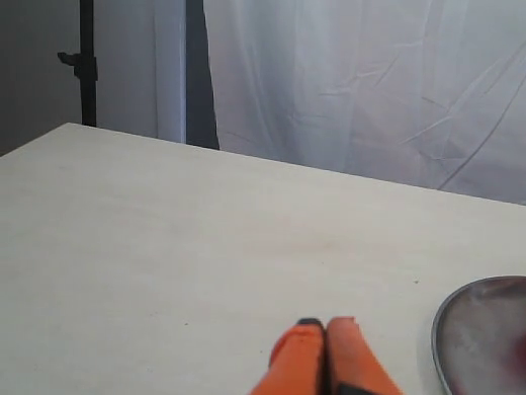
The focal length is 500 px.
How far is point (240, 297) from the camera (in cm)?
44.0
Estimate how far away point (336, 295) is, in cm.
46.3
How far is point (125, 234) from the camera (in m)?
0.502
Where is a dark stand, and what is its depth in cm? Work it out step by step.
Pixel: (87, 61)
Endpoints: (65, 64), (96, 62)
Apparent span = √((96 - 65)² + (64 - 62)²) = 31 px
True span ≈ 5.3 cm
Distance from the camera = focal length × true span / apparent span = 500 × 5.3 / 31 = 85.5 cm
